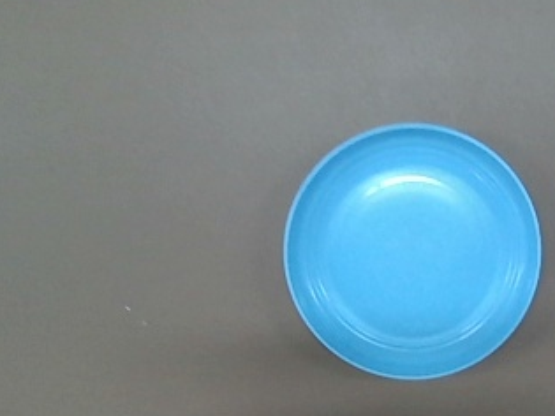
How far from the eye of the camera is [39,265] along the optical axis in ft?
1.940

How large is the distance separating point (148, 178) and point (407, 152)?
0.206 metres

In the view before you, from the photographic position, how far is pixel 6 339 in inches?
23.63

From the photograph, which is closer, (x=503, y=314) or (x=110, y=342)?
(x=503, y=314)

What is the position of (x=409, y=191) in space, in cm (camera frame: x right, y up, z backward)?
(10.2, 1.3, -52.5)

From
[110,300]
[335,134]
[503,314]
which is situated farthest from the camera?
[110,300]

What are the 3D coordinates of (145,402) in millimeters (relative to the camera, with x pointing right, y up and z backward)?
(-110, -164, -581)

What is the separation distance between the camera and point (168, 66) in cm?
56.4

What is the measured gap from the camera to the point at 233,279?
56.3cm

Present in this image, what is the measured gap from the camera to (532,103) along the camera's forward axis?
20.26 inches

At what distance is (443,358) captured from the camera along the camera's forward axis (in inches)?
20.30

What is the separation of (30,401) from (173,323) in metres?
0.143

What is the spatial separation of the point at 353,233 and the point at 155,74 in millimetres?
196

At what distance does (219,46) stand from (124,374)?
0.905 ft

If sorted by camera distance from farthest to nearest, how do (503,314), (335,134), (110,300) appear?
(110,300), (335,134), (503,314)

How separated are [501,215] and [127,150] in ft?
0.975

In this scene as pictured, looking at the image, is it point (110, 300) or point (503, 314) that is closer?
point (503, 314)

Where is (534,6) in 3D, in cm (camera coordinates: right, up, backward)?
(19.3, 15.2, -51.2)

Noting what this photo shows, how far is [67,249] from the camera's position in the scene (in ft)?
1.923

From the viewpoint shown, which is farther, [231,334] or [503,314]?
[231,334]

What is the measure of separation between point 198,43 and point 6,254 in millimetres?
232

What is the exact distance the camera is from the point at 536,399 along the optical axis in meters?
0.521

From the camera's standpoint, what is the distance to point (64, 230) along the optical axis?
23.07 inches
